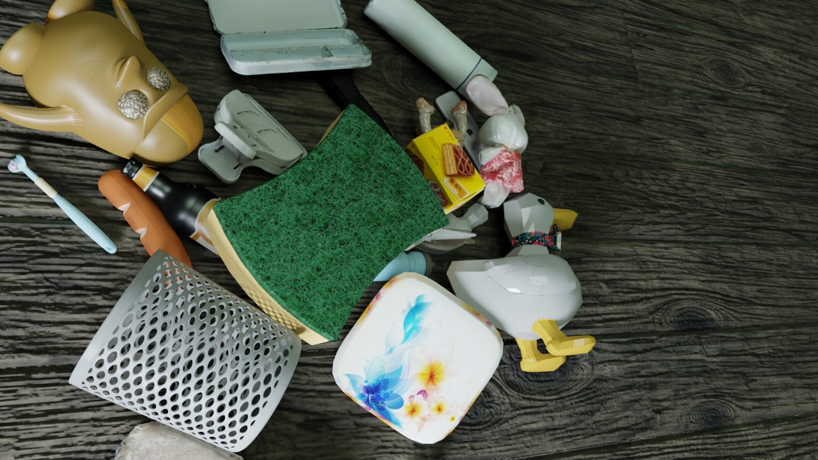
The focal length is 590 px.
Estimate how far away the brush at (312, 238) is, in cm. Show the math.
Edge pixels: (247, 294), (413, 161)
Real span parallel to the image plane ≈ 25.9 cm
Apparent span = √((413 - 247)² + (294 - 161)²) = 213 px
Distance = focal length × real span / apparent span = 590 × 25.9 / 213 = 71.7 cm
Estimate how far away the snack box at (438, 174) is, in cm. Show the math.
Edge pixels: (424, 132), (468, 201)
Real span parallel to the image plane ≈ 11.3 cm
Apparent span = √((468 - 424)² + (201 - 132)²) = 82 px
Distance = focal length × real span / apparent span = 590 × 11.3 / 82 = 81.3 cm
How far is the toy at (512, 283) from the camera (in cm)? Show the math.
Edge pixels: (526, 193), (524, 371)
Real span parallel to the image plane ≈ 25.8 cm
Apparent span = √((526 - 524)² + (371 - 193)²) = 178 px
Distance = focal length × real span / apparent span = 590 × 25.8 / 178 = 85.5 cm
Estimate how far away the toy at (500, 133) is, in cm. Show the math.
Edge pixels: (482, 75), (499, 206)
Real span parallel to the image plane ≈ 20.7 cm
Apparent span = √((499 - 482)² + (206 - 75)²) = 132 px
Distance = focal length × real span / apparent span = 590 × 20.7 / 132 = 92.5 cm
